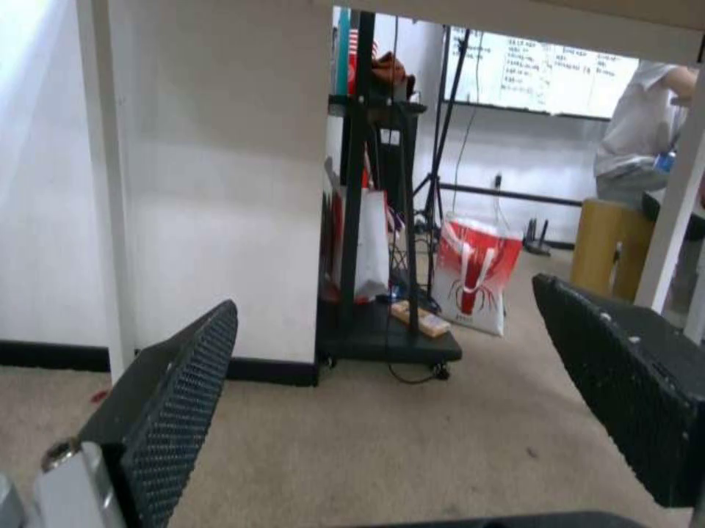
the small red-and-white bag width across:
27cm
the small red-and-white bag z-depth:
133cm
